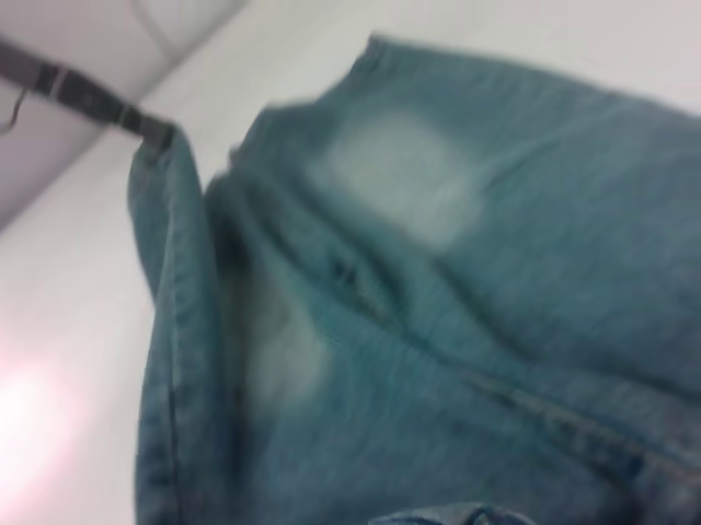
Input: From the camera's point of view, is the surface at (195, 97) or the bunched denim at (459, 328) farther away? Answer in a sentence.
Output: Of the bunched denim at (459, 328) and the surface at (195, 97), the one with the larger depth is the surface at (195, 97).
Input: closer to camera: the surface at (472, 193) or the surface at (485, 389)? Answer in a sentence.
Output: The nearer to the camera, of the surface at (472, 193) and the surface at (485, 389), is the surface at (485, 389).
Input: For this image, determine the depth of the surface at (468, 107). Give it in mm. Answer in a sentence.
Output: From where the picture was taken, the surface at (468, 107) is about 471 mm away.
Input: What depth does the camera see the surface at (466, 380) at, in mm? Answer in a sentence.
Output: The camera is separated from the surface at (466, 380) by 312 mm.
